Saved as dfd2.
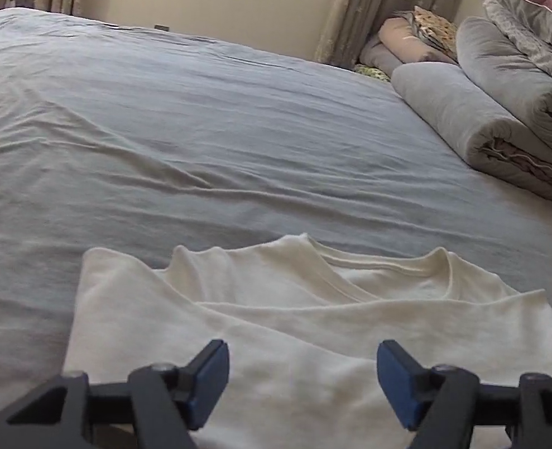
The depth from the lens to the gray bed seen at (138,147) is 17.6 inches.
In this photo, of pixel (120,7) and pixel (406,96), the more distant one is pixel (120,7).
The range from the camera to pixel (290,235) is 13.7 inches.
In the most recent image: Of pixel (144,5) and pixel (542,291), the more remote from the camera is pixel (144,5).
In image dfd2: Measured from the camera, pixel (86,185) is 14.2 inches away.
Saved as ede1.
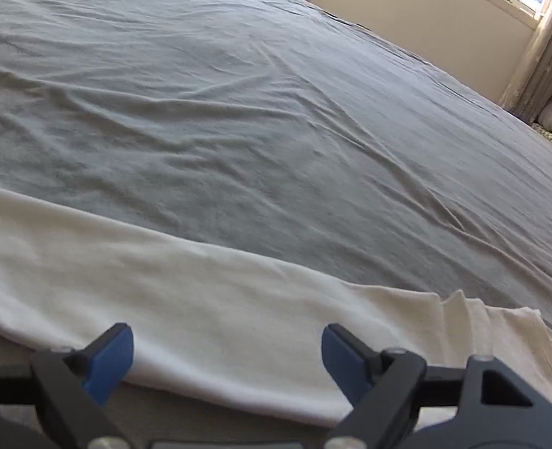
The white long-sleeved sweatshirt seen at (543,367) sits 10.4 inches from the camera.
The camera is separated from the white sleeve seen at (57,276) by 7.2 inches.
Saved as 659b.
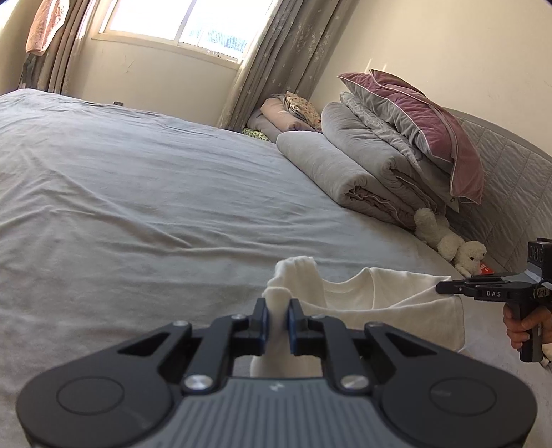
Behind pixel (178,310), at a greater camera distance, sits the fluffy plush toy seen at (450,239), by 21.1 inches.
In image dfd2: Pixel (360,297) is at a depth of 12.2 inches.
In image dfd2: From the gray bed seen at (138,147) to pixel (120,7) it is 85.0 inches.
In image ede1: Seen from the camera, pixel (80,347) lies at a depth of 6.2 inches.
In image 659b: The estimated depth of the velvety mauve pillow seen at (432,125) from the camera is 26.4 inches.
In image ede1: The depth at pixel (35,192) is 8.7 inches.
